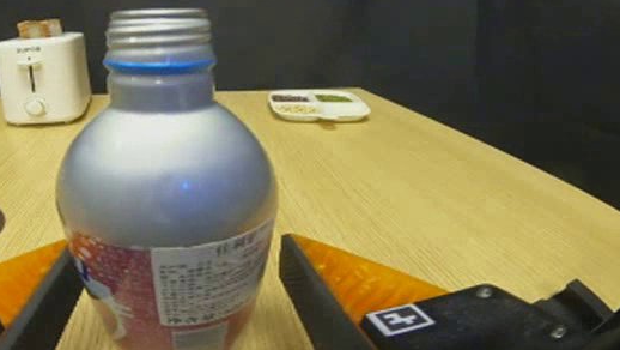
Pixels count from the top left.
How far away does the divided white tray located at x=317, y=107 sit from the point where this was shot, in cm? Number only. 59.9
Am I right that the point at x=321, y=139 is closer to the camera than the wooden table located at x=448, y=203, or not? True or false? false
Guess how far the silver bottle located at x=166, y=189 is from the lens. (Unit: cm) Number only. 9.4
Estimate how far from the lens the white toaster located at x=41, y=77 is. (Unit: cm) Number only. 45.2
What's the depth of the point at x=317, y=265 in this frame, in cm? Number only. 14.0
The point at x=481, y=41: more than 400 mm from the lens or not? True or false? true
